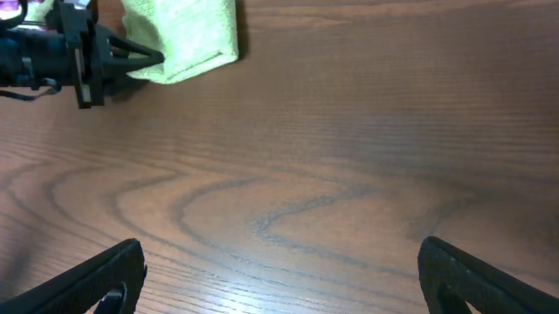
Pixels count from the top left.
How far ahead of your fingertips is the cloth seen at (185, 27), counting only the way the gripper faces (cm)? I'd say 29.3cm.
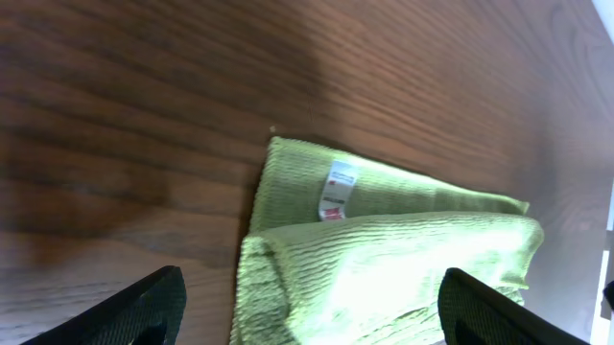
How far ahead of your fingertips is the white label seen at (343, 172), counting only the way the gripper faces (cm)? I'd say 8.6cm.
